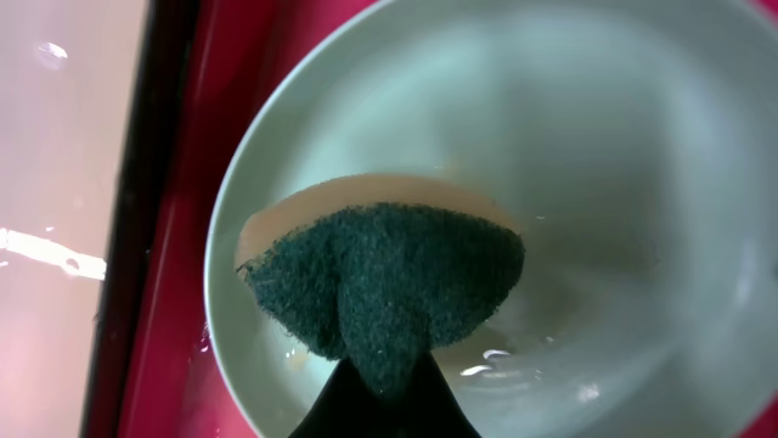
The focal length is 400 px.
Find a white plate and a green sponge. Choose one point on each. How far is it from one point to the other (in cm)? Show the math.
White plate: at (587, 107), depth ≈ 11.7 cm
Green sponge: at (382, 281), depth ≈ 7.7 cm
Offset in the image plane ≈ 7.6 cm
Depth offset = 11.7 - 7.7 = 4.0 cm
Straight-line distance = √(offset in the image plane² + depth offset²) = √(7.6² + 4.0²) = 8.6 cm
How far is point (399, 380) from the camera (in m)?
0.078
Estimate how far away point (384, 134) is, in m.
0.118
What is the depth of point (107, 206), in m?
0.119
